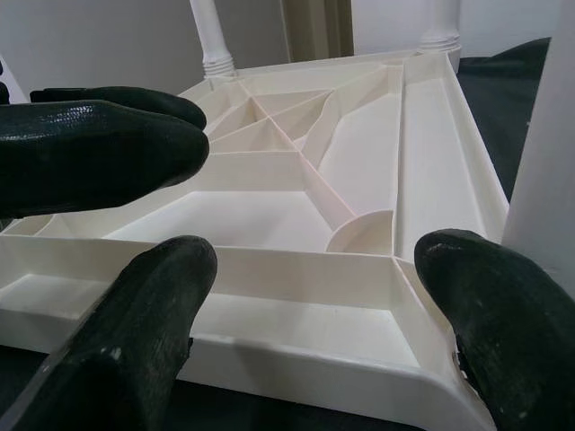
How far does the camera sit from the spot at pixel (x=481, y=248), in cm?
7.6 centimetres
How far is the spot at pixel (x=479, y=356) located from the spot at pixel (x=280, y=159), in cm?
16.6 centimetres
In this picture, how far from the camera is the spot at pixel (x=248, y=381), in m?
0.120 metres
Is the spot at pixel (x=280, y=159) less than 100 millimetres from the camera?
no
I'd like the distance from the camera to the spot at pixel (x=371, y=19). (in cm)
48.3 centimetres
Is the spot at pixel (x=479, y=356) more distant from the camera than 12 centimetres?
no
